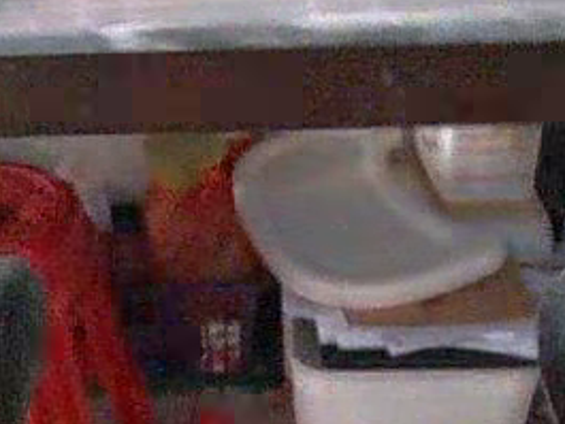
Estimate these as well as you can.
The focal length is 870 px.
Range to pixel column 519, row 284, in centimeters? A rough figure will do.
Its depth is about 112 cm.

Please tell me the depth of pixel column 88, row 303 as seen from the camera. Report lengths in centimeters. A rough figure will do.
It's roughly 92 cm from the lens.

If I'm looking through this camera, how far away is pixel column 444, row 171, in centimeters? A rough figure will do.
The depth is 123 cm.

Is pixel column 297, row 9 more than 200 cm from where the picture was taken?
Nope.

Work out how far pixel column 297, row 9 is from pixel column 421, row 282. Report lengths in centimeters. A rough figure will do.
52 cm

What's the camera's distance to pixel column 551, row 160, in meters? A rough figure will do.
1.35 m.

